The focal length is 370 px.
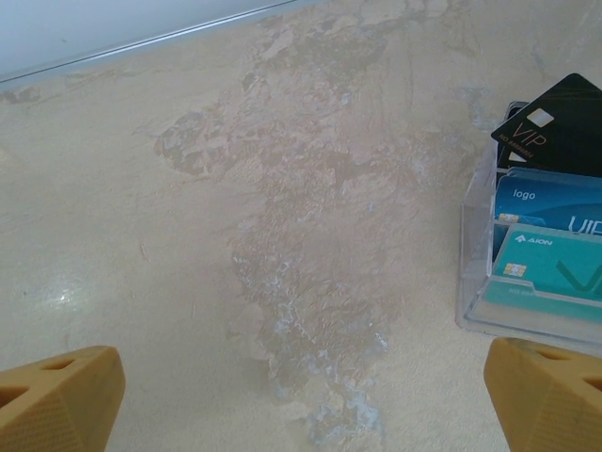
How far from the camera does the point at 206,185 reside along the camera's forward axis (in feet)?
0.99

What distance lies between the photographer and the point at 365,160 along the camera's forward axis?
11.88 inches

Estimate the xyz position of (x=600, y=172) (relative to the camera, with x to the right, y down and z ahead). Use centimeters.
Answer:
(17.2, -2.9, 20.6)

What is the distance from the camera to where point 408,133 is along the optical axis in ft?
1.02

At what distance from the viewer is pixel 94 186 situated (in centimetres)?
31.0

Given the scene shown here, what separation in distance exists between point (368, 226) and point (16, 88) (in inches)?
15.52

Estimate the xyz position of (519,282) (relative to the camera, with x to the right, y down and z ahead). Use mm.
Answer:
(126, 34, 206)

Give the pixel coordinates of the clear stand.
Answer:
[472,273]

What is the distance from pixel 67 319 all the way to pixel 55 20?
381mm

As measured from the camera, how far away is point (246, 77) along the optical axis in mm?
362

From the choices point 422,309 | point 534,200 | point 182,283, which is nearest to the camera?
point 534,200

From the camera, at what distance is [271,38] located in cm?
39.1

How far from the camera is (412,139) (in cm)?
30.9

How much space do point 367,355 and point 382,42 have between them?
1.008 ft

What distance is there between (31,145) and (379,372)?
0.36m

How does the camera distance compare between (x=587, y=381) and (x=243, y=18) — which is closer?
(x=587, y=381)

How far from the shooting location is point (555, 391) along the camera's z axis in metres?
0.07

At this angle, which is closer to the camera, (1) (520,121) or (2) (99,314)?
(1) (520,121)
